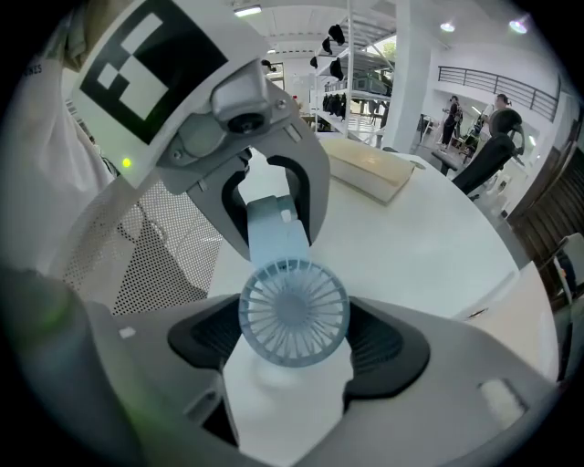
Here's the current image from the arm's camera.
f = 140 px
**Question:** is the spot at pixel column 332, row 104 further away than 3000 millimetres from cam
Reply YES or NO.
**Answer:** NO.

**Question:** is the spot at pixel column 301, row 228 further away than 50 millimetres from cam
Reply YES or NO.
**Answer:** YES.

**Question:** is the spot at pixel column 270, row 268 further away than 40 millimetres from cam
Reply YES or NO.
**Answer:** YES.

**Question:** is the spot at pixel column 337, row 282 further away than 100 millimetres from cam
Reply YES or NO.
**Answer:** NO.

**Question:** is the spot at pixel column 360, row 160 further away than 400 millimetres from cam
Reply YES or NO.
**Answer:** NO.

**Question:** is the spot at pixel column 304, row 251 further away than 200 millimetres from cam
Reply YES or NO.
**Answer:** NO.

